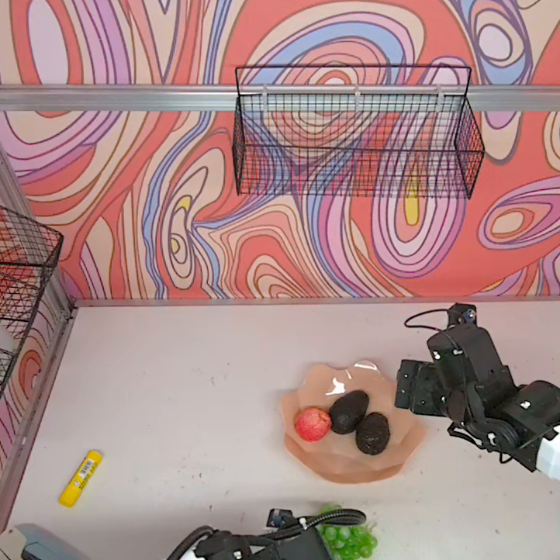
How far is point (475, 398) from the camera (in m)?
0.60
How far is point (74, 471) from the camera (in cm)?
95.7
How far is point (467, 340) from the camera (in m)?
0.60
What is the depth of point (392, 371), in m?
1.14
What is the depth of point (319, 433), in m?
0.97
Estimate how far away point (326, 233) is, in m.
1.16
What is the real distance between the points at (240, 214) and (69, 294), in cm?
43.5
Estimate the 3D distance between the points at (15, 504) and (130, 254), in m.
0.53
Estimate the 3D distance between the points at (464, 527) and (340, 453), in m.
0.23
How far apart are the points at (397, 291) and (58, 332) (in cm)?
75.1
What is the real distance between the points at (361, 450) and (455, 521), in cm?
19.1
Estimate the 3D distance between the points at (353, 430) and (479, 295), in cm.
49.9
